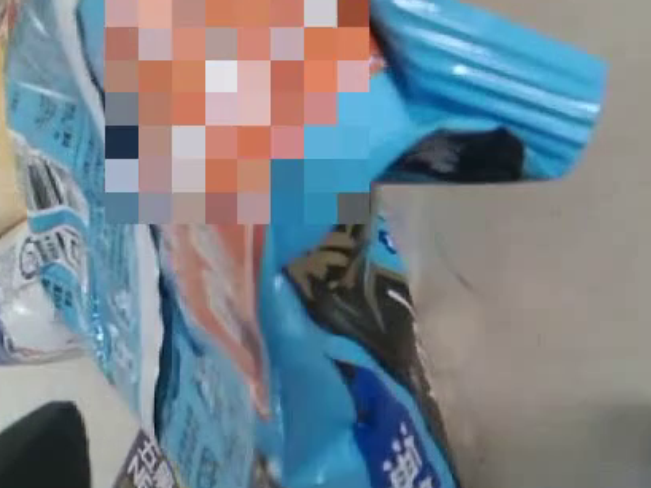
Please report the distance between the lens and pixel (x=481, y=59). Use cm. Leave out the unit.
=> 9.1
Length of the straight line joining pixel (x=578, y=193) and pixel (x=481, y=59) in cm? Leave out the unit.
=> 6.4
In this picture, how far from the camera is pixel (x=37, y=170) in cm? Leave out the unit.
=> 17.9
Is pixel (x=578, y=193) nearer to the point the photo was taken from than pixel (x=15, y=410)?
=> Yes.
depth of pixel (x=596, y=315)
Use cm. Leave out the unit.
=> 14.1
